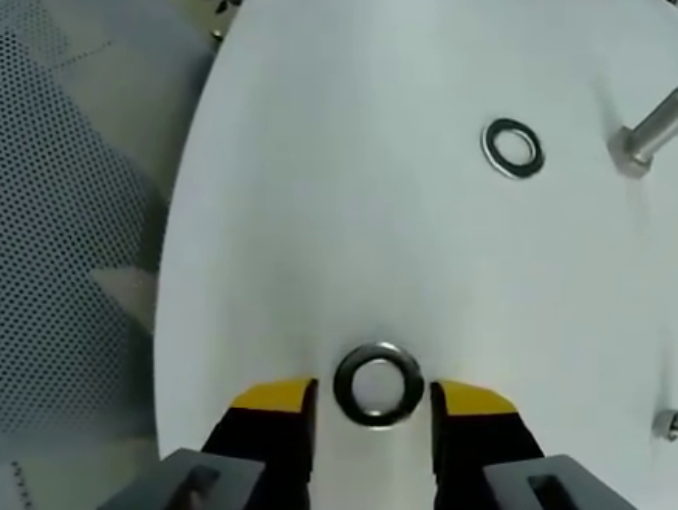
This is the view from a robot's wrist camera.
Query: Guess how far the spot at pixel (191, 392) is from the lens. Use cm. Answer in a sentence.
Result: It's about 12.6 cm away.
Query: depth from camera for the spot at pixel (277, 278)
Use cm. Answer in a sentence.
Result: That's 13.5 cm.
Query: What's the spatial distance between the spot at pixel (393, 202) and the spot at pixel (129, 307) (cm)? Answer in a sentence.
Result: That's roughly 14.1 cm.
